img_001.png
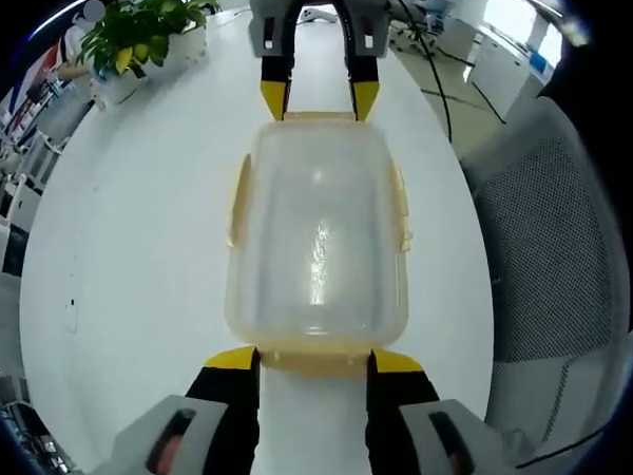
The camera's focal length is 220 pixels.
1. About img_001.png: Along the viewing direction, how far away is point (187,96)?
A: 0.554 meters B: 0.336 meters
B
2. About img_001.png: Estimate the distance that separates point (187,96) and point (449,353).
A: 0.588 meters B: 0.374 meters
A
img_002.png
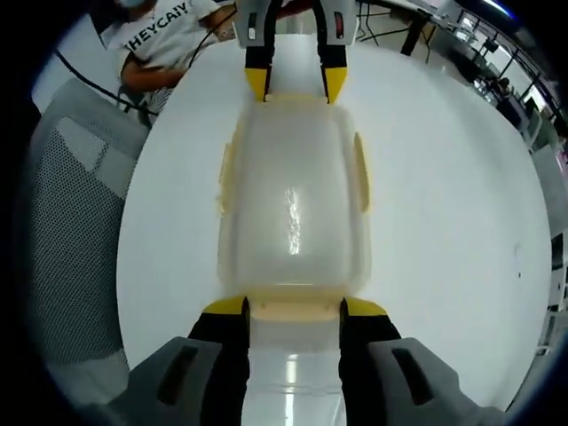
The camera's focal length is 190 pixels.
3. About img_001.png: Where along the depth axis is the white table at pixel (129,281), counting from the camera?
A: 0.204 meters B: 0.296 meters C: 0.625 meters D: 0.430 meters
A
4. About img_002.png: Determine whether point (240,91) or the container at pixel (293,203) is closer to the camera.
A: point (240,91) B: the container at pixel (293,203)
B
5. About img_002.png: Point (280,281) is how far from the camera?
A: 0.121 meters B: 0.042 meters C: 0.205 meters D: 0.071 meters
A
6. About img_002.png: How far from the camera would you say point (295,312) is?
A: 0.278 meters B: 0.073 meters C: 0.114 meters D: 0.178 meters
C
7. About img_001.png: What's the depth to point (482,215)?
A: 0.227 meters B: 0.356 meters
A
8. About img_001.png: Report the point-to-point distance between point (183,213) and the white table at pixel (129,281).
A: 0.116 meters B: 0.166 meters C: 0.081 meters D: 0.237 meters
A
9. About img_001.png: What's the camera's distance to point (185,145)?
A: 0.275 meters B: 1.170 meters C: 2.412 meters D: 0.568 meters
A
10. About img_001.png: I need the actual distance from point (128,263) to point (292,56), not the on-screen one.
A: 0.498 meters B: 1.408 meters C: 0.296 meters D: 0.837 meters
C
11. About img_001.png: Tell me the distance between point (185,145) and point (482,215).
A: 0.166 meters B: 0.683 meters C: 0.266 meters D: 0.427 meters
D
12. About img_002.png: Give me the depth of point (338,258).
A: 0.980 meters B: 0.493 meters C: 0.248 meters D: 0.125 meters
D
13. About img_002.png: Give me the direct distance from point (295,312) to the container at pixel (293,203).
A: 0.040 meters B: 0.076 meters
B
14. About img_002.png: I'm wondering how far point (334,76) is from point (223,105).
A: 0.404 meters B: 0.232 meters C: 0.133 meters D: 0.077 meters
C
